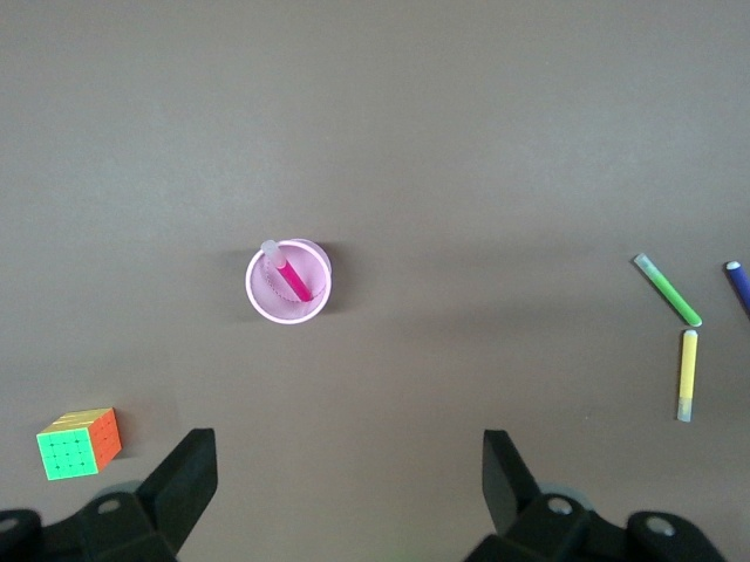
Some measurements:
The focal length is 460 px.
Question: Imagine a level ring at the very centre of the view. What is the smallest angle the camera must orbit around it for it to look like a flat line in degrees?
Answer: 82

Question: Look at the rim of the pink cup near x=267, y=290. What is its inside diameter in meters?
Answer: 0.084

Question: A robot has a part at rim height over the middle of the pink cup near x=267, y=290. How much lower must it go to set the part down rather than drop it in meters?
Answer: 0.089

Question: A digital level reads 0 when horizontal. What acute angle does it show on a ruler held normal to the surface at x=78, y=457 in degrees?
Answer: 89

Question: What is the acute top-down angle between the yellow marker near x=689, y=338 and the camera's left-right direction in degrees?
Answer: 88

